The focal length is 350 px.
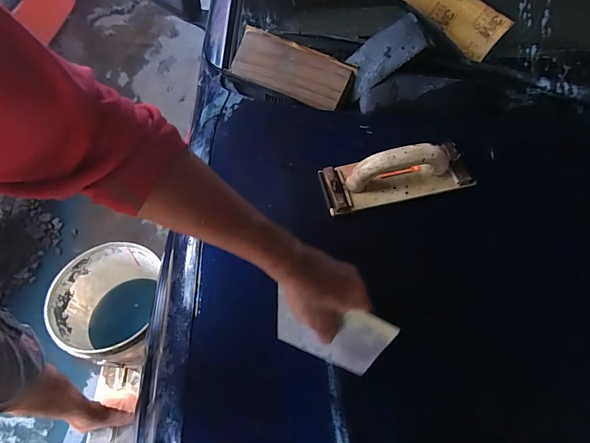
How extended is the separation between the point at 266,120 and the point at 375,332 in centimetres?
41.2

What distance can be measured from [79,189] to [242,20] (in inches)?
22.58

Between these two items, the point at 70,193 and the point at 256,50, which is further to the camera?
the point at 256,50

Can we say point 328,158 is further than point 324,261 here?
Yes

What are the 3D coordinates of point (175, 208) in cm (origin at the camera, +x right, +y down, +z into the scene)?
(-10.8, -1.2, 32.1)

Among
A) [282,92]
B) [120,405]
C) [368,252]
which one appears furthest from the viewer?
[120,405]

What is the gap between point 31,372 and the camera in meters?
0.679

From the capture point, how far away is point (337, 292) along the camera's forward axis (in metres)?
0.373

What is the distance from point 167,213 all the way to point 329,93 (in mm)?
467

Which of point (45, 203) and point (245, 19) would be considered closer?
point (245, 19)

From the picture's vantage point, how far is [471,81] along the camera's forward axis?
2.238ft

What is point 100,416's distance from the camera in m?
1.009

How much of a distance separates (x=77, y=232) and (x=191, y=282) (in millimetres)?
1870

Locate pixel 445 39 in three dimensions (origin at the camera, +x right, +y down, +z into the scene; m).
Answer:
(0.280, -0.338, 0.658)

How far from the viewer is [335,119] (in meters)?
0.632

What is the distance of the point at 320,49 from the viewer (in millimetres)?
697

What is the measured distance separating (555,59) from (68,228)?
230.6 centimetres

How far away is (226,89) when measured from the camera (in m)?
0.687

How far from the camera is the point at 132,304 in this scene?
115.8 cm

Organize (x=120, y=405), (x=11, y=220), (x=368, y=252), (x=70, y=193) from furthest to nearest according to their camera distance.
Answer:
(x=11, y=220), (x=120, y=405), (x=368, y=252), (x=70, y=193)

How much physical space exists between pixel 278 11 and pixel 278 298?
1.933ft

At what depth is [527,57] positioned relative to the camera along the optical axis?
2.345 feet

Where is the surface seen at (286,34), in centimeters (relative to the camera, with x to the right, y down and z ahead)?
(-1.7, -36.9, 70.0)
